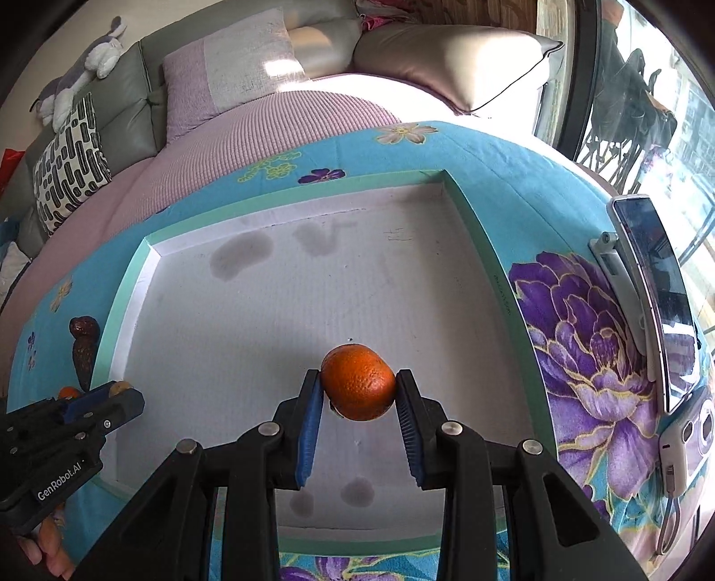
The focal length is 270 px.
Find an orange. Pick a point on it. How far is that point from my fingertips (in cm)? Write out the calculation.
Where the fingertips would meet: pixel (358, 382), depth ≈ 12.9 cm
Orange: pixel (358, 384), depth ≈ 10.5 cm
Forward = object depth - fingertip depth = 10.5 - 12.9 = -2.4 cm
Right of the fingertips ≈ 0.0 cm
Down from the fingertips ≈ -0.6 cm
Distance = √(forward² + right² + down²) = √((-2.4)² + 0.0² + (-0.6)²) = 2.5 cm
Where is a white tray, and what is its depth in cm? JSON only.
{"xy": [232, 307], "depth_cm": 18.3}
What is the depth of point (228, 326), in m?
0.175
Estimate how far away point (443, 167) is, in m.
0.239
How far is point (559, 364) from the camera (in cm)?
12.8
